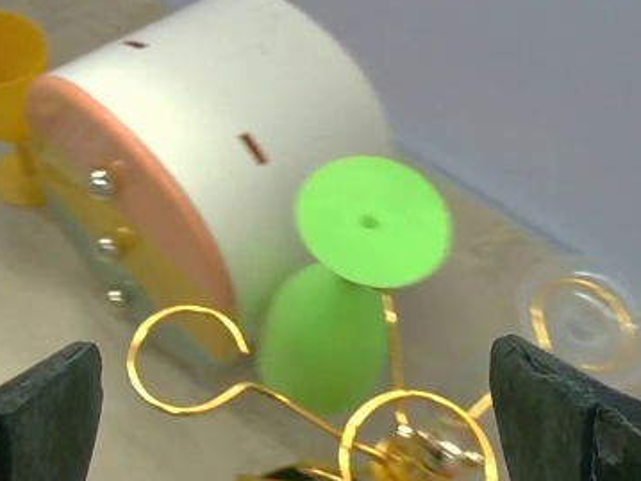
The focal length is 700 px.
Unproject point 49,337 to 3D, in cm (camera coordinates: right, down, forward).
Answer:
(-23.6, 8.4, 59.7)

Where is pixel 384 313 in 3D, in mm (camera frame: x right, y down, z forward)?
(36, 42, 401)

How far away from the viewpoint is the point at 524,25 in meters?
0.625

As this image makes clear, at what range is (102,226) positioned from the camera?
0.506 meters

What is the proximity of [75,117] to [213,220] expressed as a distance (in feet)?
0.372

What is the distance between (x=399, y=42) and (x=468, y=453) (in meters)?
0.533

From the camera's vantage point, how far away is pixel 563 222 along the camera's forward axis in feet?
2.427

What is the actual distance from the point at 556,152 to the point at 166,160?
1.400ft

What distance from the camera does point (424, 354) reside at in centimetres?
64.7

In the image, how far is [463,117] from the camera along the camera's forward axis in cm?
72.5

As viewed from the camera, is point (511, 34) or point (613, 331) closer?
point (613, 331)

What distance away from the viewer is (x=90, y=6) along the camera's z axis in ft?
2.710

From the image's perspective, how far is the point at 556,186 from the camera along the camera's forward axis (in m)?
0.716

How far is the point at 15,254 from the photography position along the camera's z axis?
2.085ft

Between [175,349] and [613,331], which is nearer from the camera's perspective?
[613,331]

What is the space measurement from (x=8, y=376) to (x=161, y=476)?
156 mm

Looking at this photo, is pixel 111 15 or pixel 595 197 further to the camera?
pixel 111 15

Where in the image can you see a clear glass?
(584,317)
